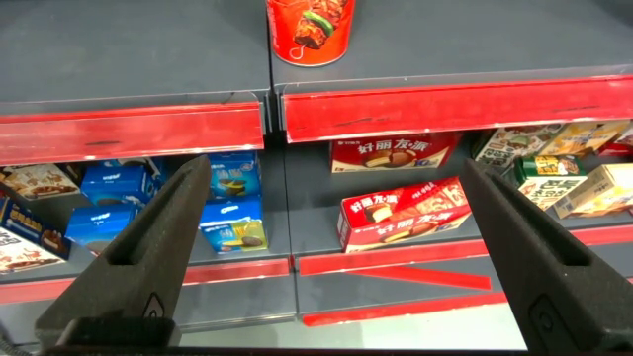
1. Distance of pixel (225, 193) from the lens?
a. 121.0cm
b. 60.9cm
b
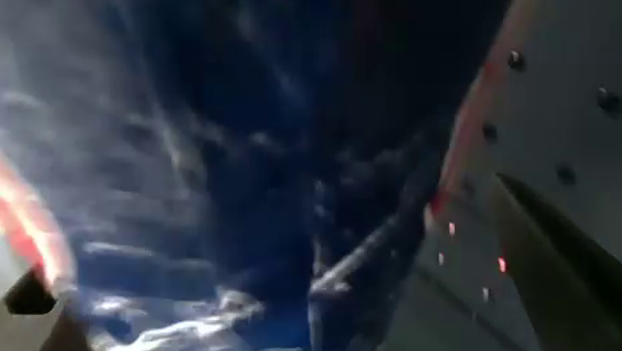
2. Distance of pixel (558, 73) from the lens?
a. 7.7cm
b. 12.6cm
b
